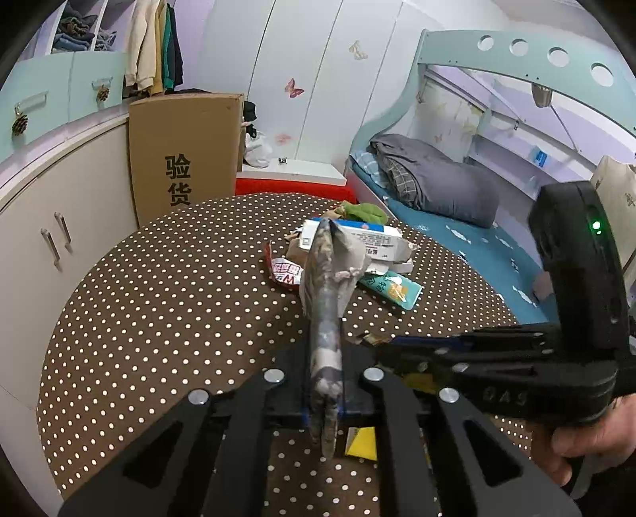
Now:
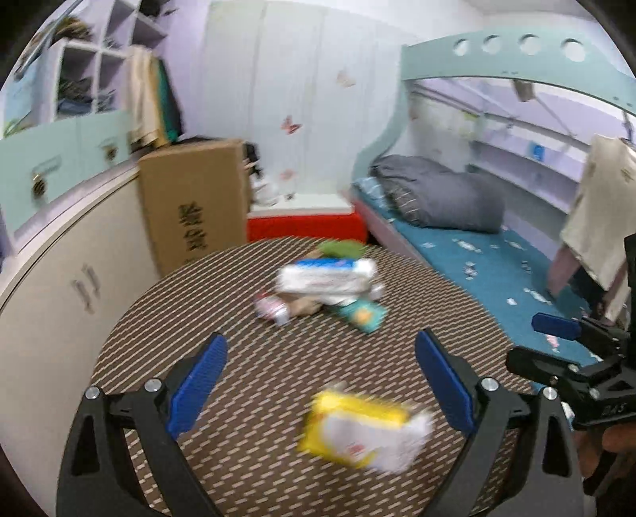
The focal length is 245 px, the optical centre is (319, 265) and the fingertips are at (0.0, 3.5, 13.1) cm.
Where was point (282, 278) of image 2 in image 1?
[305, 233]
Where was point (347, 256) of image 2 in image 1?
[372, 220]
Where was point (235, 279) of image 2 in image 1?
[236, 232]
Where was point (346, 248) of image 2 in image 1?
[368, 212]
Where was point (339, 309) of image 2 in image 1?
[372, 277]
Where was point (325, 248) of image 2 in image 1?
[345, 208]
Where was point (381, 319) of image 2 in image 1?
[415, 295]
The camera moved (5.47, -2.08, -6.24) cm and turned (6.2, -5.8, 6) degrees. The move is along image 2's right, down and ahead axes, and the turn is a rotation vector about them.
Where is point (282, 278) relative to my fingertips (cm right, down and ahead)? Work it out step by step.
In image 1: (305, 233)
Lens distortion: small
With the camera's turn undone = (305, 233) rotated by (-6.2, 5.8, -6) degrees = (328, 260)
Parallax in x = 328 - 282 = 46 px
Pixels from centre = 328 - 319 = 9 px
Depth = (focal length * move right - pixels from centre * move ahead) / parallax = (245 * 5.47 - 9 * (-6.24)) / 46 = (1340.15 - (-56.16)) / 46 = 1396.31 / 46 = 30.4 cm
Right of the camera = (x - centre x) * depth / focal length = (282 - 319) * 30.4 / 245 = -4.6 cm
Down from the camera = (y - centre y) * depth / focal length = (278 - 265) * 30.4 / 245 = 1.6 cm
From the fingertips = (right, down, depth) - fingertips = (-4.6, 1.6, 30.4) - (0.0, 3.5, 13.1) = (-4.6, -1.9, 17.3) cm
Between the fingers? no
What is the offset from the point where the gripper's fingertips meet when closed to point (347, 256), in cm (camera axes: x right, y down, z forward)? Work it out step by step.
In image 1: (372, 220)
Lens distortion: small
With the camera's turn undone = (372, 220) rotated by (-6.2, 5.8, -6) degrees = (394, 239)
Parallax in x = 394 - 347 = 47 px
Pixels from centre = 394 - 319 = 75 px
Depth = (focal length * move right - pixels from centre * move ahead) / parallax = (245 * 5.47 - 75 * (-6.24)) / 47 = (1340.15 - (-468)) / 47 = 1808.15 / 47 = 38.5 cm
Right of the camera = (x - centre x) * depth / focal length = (347 - 319) * 38.5 / 245 = 4.4 cm
Down from the camera = (y - centre y) * depth / focal length = (256 - 265) * 38.5 / 245 = -1.4 cm
From the fingertips = (right, down, depth) - fingertips = (4.4, -1.4, 38.5) - (0.0, 3.5, 13.1) = (4.4, -4.9, 25.4) cm
Between the fingers? no
